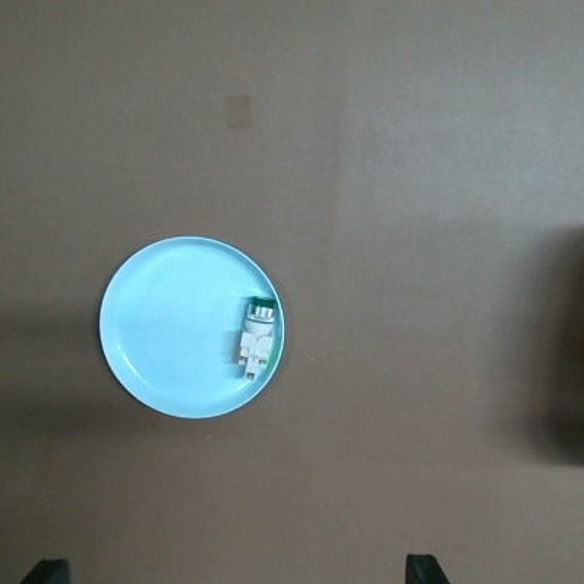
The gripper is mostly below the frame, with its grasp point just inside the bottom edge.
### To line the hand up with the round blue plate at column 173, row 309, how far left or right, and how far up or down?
96 mm to the left; 73 mm up.

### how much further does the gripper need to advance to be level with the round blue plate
420 mm.

